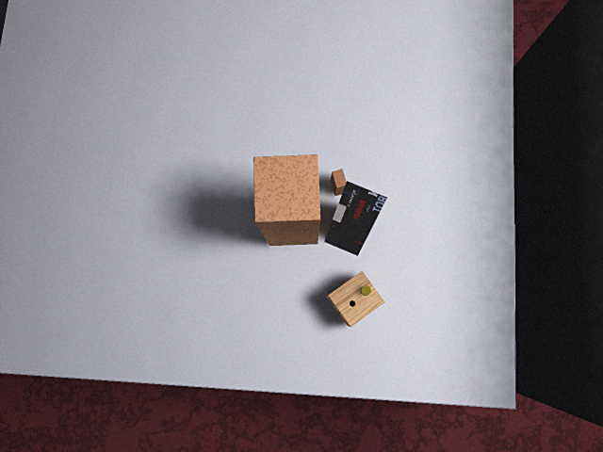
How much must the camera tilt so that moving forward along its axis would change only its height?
~10 degrees
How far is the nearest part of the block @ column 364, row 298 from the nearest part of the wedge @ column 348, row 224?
~1.3 inches
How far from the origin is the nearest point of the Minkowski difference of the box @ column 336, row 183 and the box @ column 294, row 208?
~1.3 inches
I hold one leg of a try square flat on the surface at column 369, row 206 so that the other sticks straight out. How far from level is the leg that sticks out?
~24 degrees
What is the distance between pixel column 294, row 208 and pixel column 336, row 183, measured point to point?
~8.1 inches
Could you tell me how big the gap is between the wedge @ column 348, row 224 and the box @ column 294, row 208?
~0.5 inches
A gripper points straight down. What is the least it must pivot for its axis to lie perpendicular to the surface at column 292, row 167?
~0 degrees
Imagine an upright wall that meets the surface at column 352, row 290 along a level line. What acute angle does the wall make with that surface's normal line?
~0 degrees
